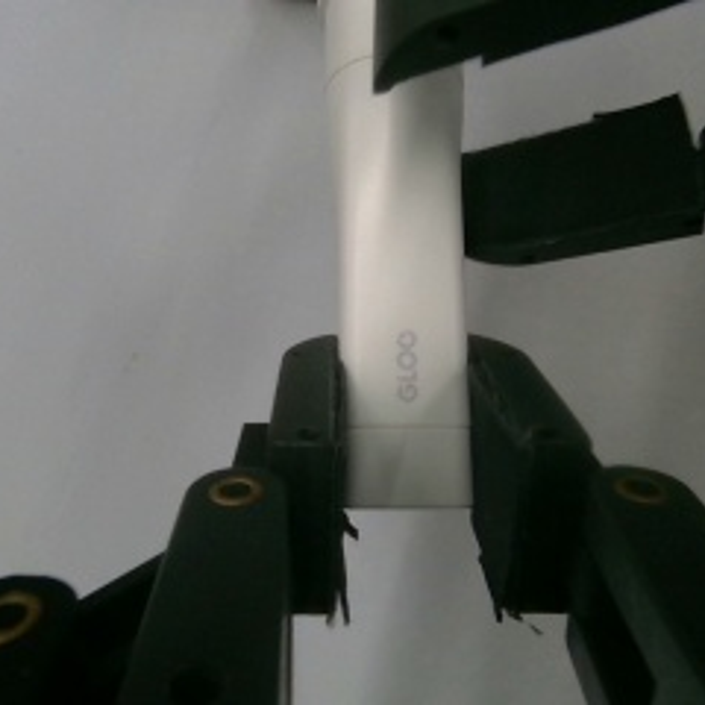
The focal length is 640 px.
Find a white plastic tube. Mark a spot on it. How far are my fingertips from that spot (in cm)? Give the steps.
Where the fingertips would meet: pixel (386, 395), depth ~ 11.4 cm
White plastic tube: pixel (395, 127), depth ~ 8.8 cm
Forward = object depth - fingertip depth = 8.8 - 11.4 = -2.6 cm
Right of the fingertips ~ -0.1 cm
Down from the fingertips ~ -3.9 cm
Total distance = sqrt(forward**2 + right**2 + down**2) = sqrt((-2.6)**2 + (-0.1)**2 + (-3.9)**2) = 4.7 cm
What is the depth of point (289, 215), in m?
0.252
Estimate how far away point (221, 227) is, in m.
0.254
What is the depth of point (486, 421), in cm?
7.7
